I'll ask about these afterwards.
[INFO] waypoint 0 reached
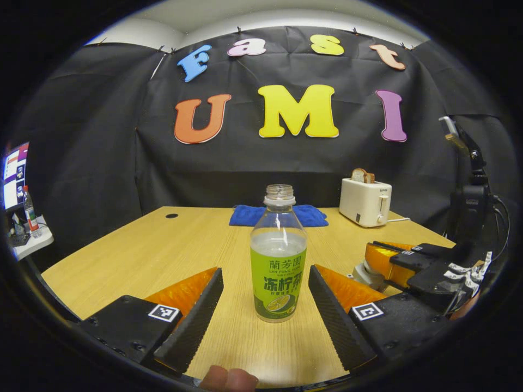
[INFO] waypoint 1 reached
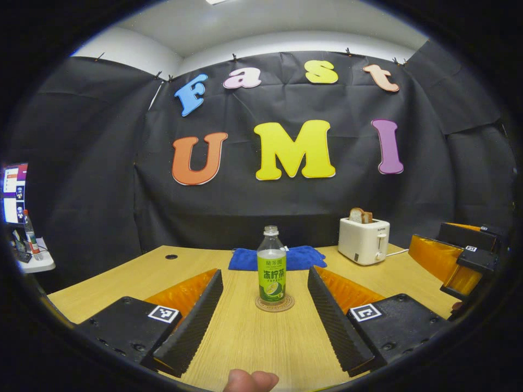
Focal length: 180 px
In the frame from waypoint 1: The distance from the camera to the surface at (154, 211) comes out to 0.74 metres.
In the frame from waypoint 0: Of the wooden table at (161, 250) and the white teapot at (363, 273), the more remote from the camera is the wooden table.
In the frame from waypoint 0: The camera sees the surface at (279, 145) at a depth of 0.65 metres.
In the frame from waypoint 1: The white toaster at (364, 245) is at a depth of 0.43 metres.
